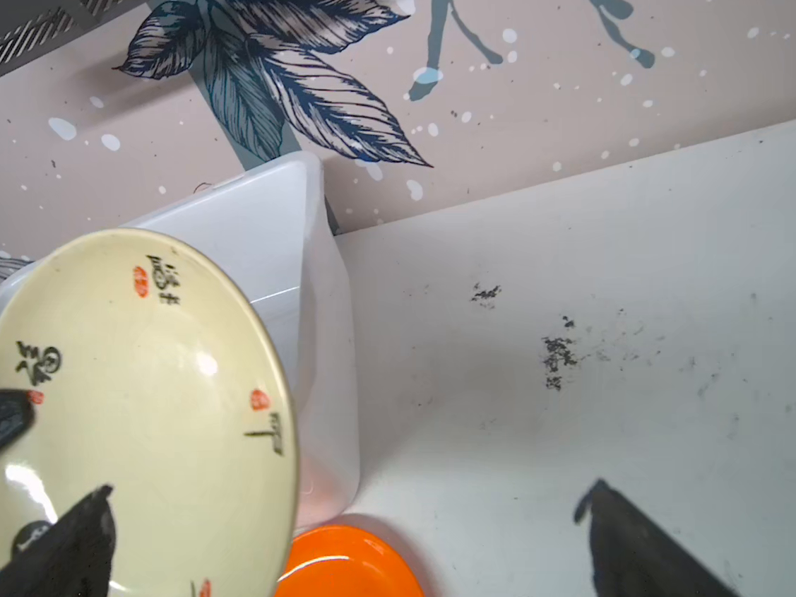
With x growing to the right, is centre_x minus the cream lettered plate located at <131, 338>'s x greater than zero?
yes
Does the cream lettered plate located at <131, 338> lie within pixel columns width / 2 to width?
no
